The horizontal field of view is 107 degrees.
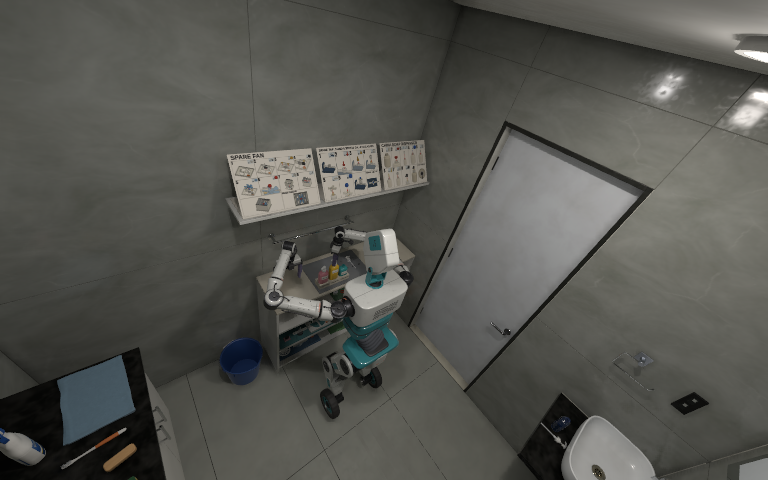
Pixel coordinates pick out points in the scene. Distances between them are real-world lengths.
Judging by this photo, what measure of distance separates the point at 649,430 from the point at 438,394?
1.356 metres

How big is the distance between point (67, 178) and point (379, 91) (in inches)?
56.89

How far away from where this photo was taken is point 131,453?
110.1 centimetres

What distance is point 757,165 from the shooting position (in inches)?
39.68

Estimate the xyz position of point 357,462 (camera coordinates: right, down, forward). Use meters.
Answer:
(-0.181, 1.518, 1.946)

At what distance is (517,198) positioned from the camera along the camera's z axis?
5.807ft

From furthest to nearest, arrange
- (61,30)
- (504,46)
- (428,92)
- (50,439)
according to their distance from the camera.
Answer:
(428,92)
(504,46)
(50,439)
(61,30)

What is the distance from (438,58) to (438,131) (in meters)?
0.434

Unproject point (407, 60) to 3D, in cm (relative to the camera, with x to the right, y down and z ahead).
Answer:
(13.6, -103.9, 165.1)

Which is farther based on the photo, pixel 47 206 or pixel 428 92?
pixel 428 92

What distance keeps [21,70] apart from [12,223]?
557mm

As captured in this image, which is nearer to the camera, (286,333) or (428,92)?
(428,92)

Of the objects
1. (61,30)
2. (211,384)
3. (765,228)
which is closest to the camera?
(61,30)

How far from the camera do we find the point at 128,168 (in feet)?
3.780

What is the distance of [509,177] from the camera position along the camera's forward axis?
1.774 m

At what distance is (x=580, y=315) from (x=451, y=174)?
115.8 centimetres

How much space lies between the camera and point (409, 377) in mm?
2484

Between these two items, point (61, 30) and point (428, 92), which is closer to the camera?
point (61, 30)

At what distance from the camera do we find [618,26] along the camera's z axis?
85.3 cm

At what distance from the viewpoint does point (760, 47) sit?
51.7cm

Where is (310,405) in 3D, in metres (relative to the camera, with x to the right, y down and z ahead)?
(-0.553, 1.246, 2.147)

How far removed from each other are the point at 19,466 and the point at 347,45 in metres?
2.133

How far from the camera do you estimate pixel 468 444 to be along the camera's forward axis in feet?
7.165
